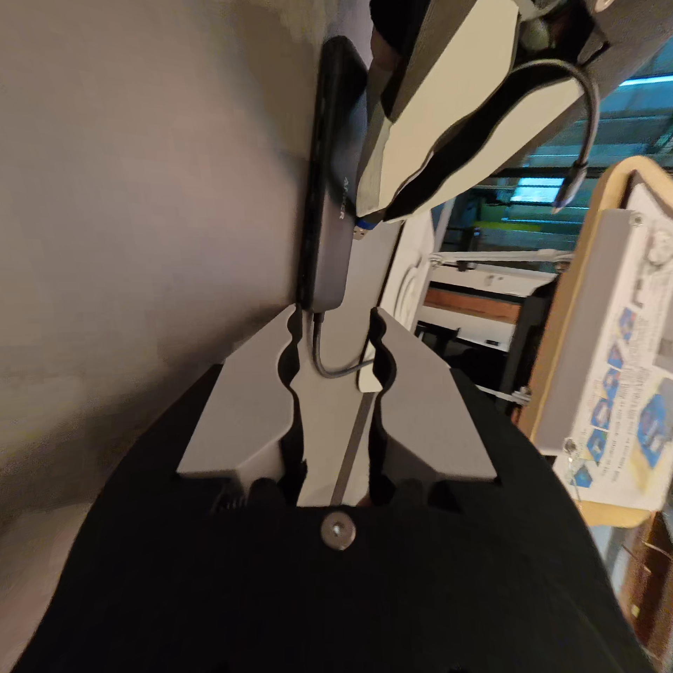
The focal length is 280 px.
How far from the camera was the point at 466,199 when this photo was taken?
16.143ft

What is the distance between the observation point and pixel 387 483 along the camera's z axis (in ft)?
1.298

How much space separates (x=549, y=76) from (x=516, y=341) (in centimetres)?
150.7

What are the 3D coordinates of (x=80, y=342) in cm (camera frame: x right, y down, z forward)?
(-6.7, 0.2, 7.4)

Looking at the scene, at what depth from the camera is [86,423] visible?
0.079m

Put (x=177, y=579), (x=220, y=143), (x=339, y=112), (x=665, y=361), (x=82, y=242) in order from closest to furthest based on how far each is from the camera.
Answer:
(x=177, y=579) < (x=82, y=242) < (x=220, y=143) < (x=339, y=112) < (x=665, y=361)

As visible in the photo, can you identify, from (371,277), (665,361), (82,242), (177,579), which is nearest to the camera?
(177,579)

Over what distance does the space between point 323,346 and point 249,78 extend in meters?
0.139

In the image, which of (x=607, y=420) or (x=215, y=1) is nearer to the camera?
(x=215, y=1)

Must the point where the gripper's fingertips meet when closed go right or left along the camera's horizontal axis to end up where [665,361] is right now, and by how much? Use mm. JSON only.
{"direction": "right", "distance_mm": 333}

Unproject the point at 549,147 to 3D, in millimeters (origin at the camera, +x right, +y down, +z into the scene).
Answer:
(3182, -2836, 4227)

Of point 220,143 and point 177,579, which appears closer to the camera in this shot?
point 177,579

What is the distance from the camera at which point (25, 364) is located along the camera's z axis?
2.56 inches

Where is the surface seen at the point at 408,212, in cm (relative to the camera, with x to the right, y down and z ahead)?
(3.9, -6.7, 15.3)

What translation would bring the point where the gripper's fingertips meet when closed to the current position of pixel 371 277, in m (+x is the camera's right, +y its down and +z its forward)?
(0.030, -0.036, 0.090)

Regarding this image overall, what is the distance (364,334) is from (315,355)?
91 mm

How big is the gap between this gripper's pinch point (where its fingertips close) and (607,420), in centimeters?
28.8

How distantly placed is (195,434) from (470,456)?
0.067 metres

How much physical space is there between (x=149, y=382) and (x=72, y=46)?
83 mm

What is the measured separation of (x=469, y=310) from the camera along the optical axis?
8.147 ft

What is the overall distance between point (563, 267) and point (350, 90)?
25.4cm

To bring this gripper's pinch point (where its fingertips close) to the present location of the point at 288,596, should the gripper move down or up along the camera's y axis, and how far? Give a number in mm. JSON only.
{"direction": "down", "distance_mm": 54}

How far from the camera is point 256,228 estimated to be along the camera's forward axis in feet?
0.382

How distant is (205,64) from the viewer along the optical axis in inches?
3.28

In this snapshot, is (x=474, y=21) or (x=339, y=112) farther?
(x=339, y=112)

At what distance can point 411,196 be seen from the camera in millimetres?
151

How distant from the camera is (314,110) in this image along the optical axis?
128 mm
